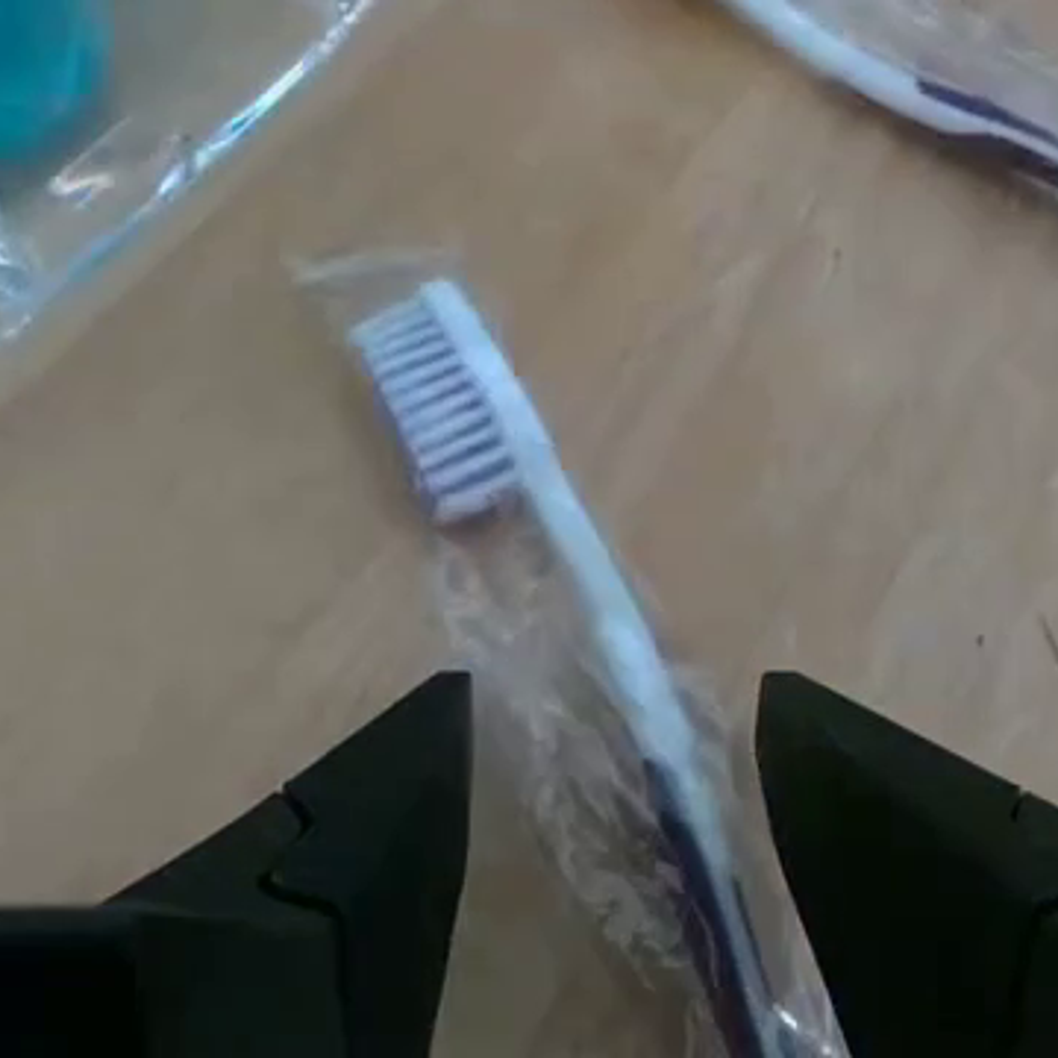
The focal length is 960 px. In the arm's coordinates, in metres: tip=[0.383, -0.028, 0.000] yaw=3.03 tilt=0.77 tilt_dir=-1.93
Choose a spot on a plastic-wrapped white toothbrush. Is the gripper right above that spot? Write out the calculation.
Plastic-wrapped white toothbrush: at (586, 662)
Spot straight below the gripper: (599, 712)
Error right in the picture ≈ -0.001 m
Error up in the picture ≈ 0.007 m
Picture right, in the arm's axes = (cos(yaw), sin(yaw)) = (cos(3.03), sin(3.03)) = (-0.994, 0.111)
Picture up, in the arm's axes = (-sin(yaw), cos(yaw)) = (-0.111, -0.994)
Move = error right · picture right + error up · picture up = -0.001 · (-0.994, 0.111) + 0.007 · (-0.111, -0.994) = (0.000, -0.007) m
New position = tip + move = (0.383, -0.028) + (0.000, -0.007) = (0.383, -0.035) m
Length of the move = √(0.000² + (-0.007)²) = 0.007 m
Lined up (within 0.02 m)? 0.007 < 0.02, so yes
